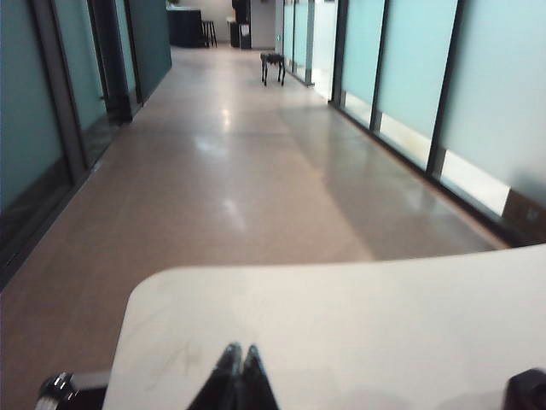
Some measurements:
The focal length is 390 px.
> How far is point (256,96) from the long tan corridor floor at (257,172)? In m, please.
2.26
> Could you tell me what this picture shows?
Past a pale tabletop with dark gripper tips in front of it, a shiny-floored passage runs between frosted glass panels toward a dark four-legged object in the background.
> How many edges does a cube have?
Twelve edges
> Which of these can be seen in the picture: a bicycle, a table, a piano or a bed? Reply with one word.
Table
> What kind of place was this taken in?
An indoor hallway
